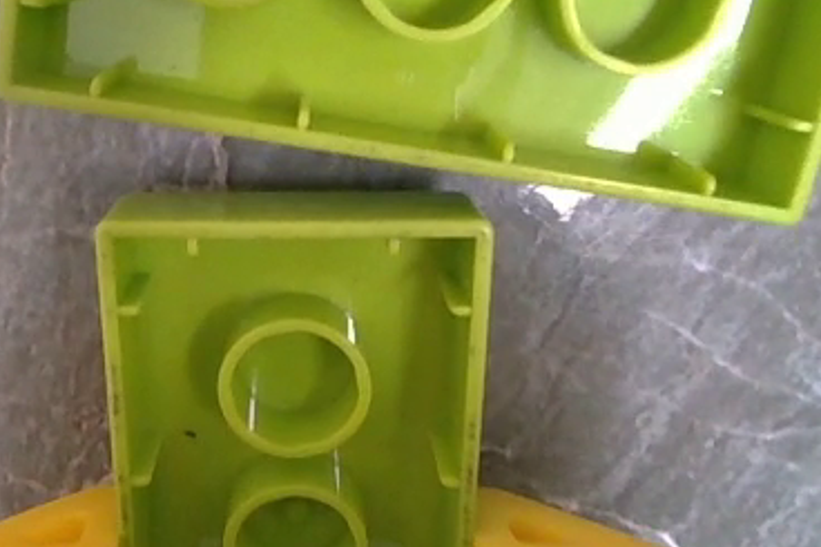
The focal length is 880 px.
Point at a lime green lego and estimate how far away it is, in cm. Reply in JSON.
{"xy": [297, 336], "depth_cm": 7.9}
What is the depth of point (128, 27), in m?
0.073
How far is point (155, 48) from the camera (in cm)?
7.3
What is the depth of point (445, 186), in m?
0.083
